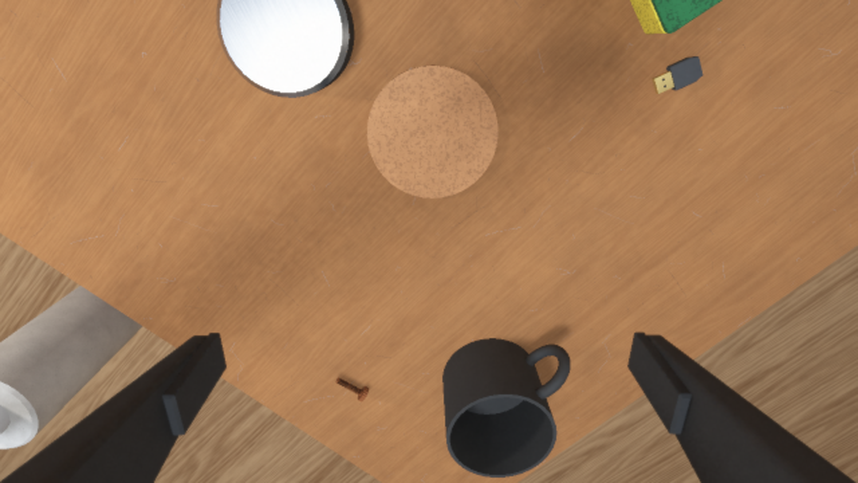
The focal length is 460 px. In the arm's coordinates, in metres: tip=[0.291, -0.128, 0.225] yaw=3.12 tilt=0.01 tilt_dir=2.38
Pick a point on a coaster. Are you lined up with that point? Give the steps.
Coaster: pixel (432, 132)
Going straight down, the gripper lands at: (423, 127)
Offset right in the image: about 0.007 m
Offset up in the image: about -0.004 m
Image right, in the arm's axes = (cos(yaw), sin(yaw)) = (cos(3.12), sin(3.12)) = (-1.000, 0.022)
Image up, in the arm's axes = (-sin(yaw), cos(yaw)) = (-0.022, -1.000)
Move = offset right * image right + offset up * image up = 0.007 * (-1.000, 0.022) + (-0.004) * (-0.022, -1.000) = (-0.007, 0.004) m
Target = tip + move = (0.291, -0.128) + (-0.007, 0.004) = (0.284, -0.124) m
Length of the move = sqrt((-0.007)^2 + 0.004^2) = 0.008 m
Lined up (within 0.02 m)? 0.008 < 0.02, so yes
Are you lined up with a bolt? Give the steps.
Bolt: pixel (354, 389)
Going straight down, the gripper lands at: (423, 127)
Offset right in the image: about -0.066 m
Offset up in the image: about -0.246 m
Image right, in the arm's axes = (cos(yaw), sin(yaw)) = (cos(3.12), sin(3.12)) = (-1.000, 0.022)
Image up, in the arm's axes = (-sin(yaw), cos(yaw)) = (-0.022, -1.000)
Move = offset right * image right + offset up * image up = -0.066 * (-1.000, 0.022) + (-0.246) * (-0.022, -1.000) = (0.071, 0.245) m
Target = tip + move = (0.291, -0.128) + (0.071, 0.245) = (0.362, 0.117) m
Length of the move = sqrt(0.071^2 + 0.245^2) = 0.255 m
Lined up (within 0.02 m)? 0.255 >= 0.02, so no
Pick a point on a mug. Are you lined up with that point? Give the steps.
Mug: pixel (500, 421)
Going straight down, the gripper lands at: (423, 127)
Offset right in the image: about 0.075 m
Offset up in the image: about -0.281 m
Image right, in the arm's axes = (cos(yaw), sin(yaw)) = (cos(3.12), sin(3.12)) = (-1.000, 0.022)
Image up, in the arm's axes = (-sin(yaw), cos(yaw)) = (-0.022, -1.000)
Move = offset right * image right + offset up * image up = 0.075 * (-1.000, 0.022) + (-0.281) * (-0.022, -1.000) = (-0.069, 0.283) m
Target = tip + move = (0.291, -0.128) + (-0.069, 0.283) = (0.222, 0.155) m
Length of the move = sqrt((-0.069)^2 + 0.283^2) = 0.291 m
Lined up (within 0.02 m)? 0.291 >= 0.02, so no
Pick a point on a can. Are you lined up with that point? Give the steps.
Can: pixel (287, 42)
Going straight down, the gripper lands at: (423, 127)
Offset right in the image: about -0.087 m
Offset up in the image: about 0.059 m
Image right, in the arm's axes = (cos(yaw), sin(yaw)) = (cos(3.12), sin(3.12)) = (-1.000, 0.022)
Image up, in the arm's axes = (-sin(yaw), cos(yaw)) = (-0.022, -1.000)
Move = offset right * image right + offset up * image up = -0.087 * (-1.000, 0.022) + 0.059 * (-0.022, -1.000) = (0.086, -0.061) m
Target = tip + move = (0.291, -0.128) + (0.086, -0.061) = (0.377, -0.189) m
Length of the move = sqrt(0.086^2 + (-0.061)^2) = 0.105 m
Lined up (within 0.02 m)? 0.105 >= 0.02, so no
